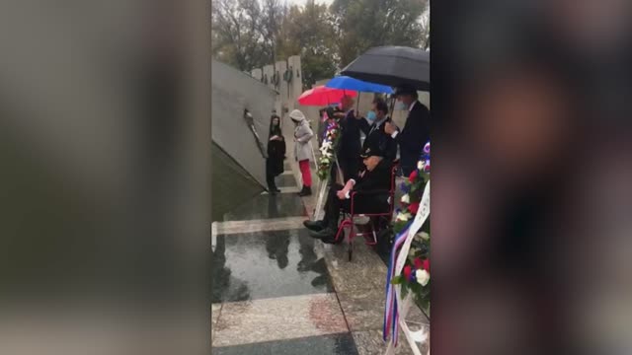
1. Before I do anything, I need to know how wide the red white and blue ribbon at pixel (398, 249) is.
about 0.08 m
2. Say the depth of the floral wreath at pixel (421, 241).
about 3.89 m
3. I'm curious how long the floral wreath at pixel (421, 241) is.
about 0.93 m
